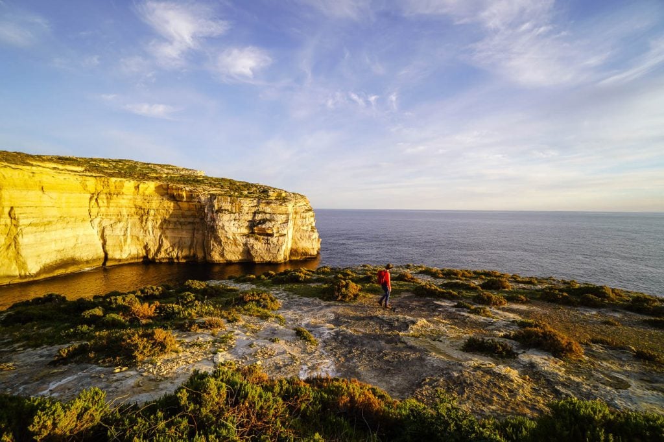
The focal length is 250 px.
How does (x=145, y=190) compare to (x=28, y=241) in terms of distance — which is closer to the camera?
(x=28, y=241)

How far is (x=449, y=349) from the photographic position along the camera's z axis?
30.5 feet

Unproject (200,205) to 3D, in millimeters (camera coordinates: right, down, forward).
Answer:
(-19929, -2301, 37344)

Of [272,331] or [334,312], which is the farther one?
[334,312]

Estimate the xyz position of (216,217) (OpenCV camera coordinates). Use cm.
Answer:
(-1703, -52, 3638)

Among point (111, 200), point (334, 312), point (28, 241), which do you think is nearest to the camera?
point (334, 312)

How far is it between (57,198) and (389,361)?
39308 mm

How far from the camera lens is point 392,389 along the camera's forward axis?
22.7ft

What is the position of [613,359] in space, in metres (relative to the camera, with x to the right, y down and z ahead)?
(9.93, 4.88, 8.72)

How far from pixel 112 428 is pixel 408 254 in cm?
4640

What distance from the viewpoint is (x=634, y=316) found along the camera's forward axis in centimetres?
1409

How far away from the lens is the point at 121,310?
40.3ft

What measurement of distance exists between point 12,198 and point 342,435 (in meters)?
38.0

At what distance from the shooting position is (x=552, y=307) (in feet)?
52.1

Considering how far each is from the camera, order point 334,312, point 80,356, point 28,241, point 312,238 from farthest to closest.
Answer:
point 312,238 → point 28,241 → point 334,312 → point 80,356

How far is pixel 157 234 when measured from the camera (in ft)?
121

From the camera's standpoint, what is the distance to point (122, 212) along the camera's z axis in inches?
1353

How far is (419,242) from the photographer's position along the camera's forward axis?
61344 mm

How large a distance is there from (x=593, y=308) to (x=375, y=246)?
39881 millimetres

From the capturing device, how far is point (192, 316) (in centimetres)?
1097

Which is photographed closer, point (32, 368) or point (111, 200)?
point (32, 368)

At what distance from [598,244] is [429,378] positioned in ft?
261

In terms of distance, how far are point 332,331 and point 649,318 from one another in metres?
17.2
